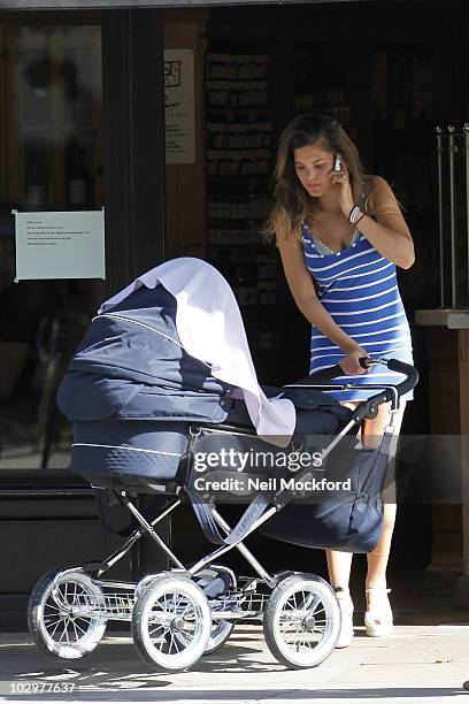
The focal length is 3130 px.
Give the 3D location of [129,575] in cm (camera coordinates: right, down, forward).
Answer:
(-39, 84, 1172)

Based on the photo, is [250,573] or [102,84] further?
[250,573]

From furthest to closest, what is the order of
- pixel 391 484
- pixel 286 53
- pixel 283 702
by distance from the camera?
pixel 286 53 > pixel 391 484 > pixel 283 702

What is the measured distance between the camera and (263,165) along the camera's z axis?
17531mm

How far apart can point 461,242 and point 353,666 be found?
2.82m

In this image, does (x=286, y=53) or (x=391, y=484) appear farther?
(x=286, y=53)

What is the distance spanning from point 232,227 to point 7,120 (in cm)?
544

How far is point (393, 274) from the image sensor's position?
11062 mm

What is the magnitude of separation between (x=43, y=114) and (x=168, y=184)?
5.03m

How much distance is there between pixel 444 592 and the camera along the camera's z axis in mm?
13125

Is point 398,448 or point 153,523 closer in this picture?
point 153,523

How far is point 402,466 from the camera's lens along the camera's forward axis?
12680mm

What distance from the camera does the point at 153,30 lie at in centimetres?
1177

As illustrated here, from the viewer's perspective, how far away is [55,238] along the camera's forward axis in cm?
1205

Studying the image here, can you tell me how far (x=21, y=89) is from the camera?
12070 millimetres

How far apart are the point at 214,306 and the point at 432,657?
1.76m

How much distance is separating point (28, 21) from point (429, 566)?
3053 mm

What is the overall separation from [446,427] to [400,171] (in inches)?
163

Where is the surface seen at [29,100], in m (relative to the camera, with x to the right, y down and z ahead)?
(-0.79, -0.97, 12.07)

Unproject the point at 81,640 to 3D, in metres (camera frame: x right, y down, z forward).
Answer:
(-0.50, 0.94, 10.22)

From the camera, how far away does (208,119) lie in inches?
680

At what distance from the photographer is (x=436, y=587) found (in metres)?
13.2

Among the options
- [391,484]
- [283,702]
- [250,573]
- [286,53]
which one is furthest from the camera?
[286,53]
